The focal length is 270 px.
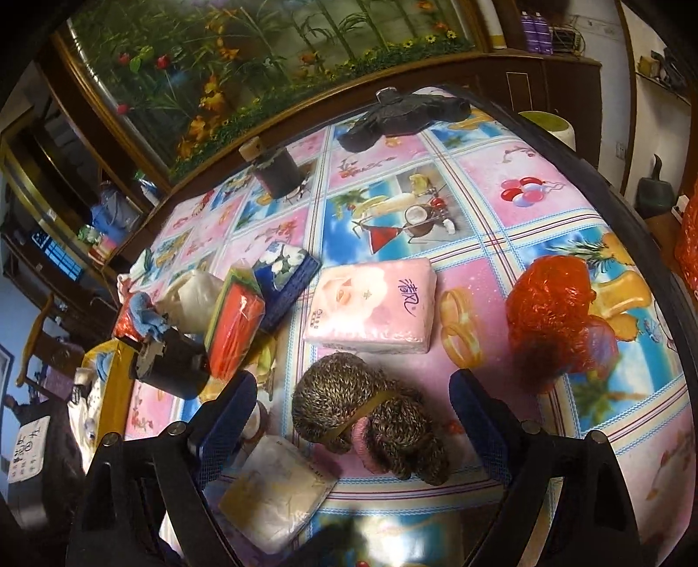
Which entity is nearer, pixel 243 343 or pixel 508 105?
pixel 243 343

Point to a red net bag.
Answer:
[554, 318]

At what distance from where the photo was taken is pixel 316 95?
990mm

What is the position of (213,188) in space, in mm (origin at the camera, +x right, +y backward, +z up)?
(-346, -602, 247)

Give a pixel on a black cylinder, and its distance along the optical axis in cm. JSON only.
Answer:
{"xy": [174, 367], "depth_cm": 18.3}

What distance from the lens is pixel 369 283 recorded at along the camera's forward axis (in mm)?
165

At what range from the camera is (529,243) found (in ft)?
0.524

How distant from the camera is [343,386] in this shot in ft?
0.343

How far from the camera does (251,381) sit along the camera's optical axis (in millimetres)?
101

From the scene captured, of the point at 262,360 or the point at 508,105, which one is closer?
the point at 262,360

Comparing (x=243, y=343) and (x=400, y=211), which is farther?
(x=400, y=211)

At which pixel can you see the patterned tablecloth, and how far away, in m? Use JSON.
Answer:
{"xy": [502, 209], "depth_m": 0.187}

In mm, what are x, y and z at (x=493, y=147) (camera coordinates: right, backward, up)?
(158, -241, 153)

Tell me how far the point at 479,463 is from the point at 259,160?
15.68 inches

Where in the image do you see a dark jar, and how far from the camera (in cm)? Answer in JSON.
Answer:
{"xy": [278, 172], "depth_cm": 33.5}

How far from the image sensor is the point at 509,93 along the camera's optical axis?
2.746ft

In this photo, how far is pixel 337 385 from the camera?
0.346 ft

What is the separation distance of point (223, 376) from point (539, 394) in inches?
8.68

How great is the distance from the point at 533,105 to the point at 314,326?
1350 mm

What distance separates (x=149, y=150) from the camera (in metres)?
1.093

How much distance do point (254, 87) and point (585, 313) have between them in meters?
1.404

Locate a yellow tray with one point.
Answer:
(108, 393)

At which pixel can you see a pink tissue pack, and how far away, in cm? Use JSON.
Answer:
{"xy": [371, 305], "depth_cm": 15.6}
